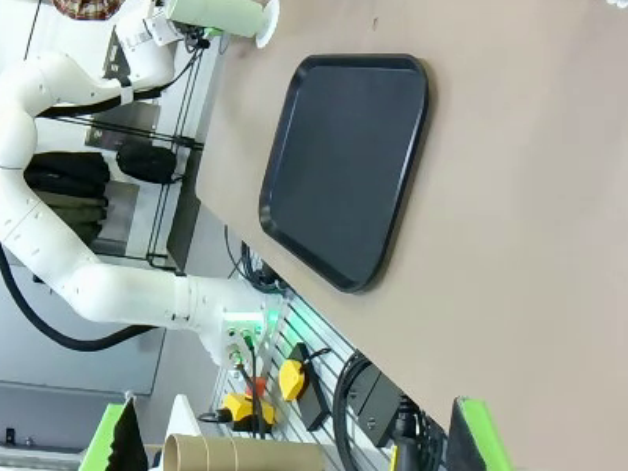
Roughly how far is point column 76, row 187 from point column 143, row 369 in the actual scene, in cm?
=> The distance from point column 76, row 187 to point column 143, row 369 is 174.6 cm.
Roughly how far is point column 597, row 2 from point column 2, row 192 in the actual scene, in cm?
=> The distance from point column 597, row 2 to point column 2, row 192 is 93.2 cm.
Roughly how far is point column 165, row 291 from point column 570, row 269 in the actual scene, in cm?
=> The distance from point column 165, row 291 to point column 570, row 269 is 80.5 cm.
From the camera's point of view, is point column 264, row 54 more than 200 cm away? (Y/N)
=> N
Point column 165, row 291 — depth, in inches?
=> Point column 165, row 291 sits 40.8 in from the camera.
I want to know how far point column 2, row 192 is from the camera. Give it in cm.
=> From the viewpoint of this photo, point column 2, row 192 is 89.7 cm away.
